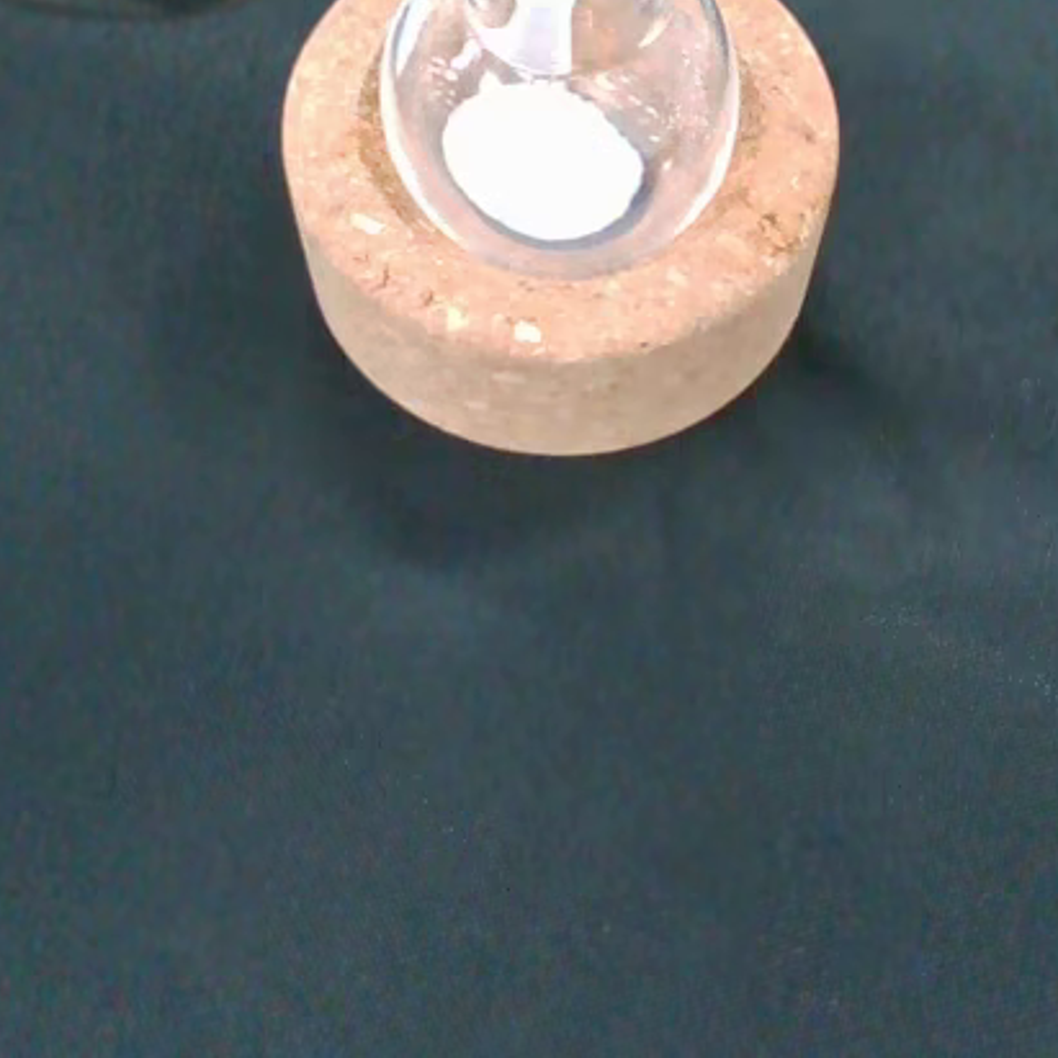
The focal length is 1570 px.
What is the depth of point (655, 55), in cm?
20.4
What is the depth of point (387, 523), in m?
0.225
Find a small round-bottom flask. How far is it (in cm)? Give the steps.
Location: (559, 86)
Edge pixels: (384, 48), (729, 48)
Span in pixels = 729 - 384 = 345 px
Actual span ≈ 4.8 cm
Depth = focal length × actual span / span in pixels = 1570 × 4.8 / 345 = 21.8 cm
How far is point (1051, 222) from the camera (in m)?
0.256
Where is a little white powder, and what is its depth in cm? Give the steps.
Location: (531, 150)
Edge pixels: (474, 95), (605, 226)
Span in pixels = √((605 - 474)² + (226 - 95)²) = 185 px
Actual span ≈ 2.5 cm
Depth = focal length × actual span / span in pixels = 1570 × 2.5 / 185 = 21.2 cm
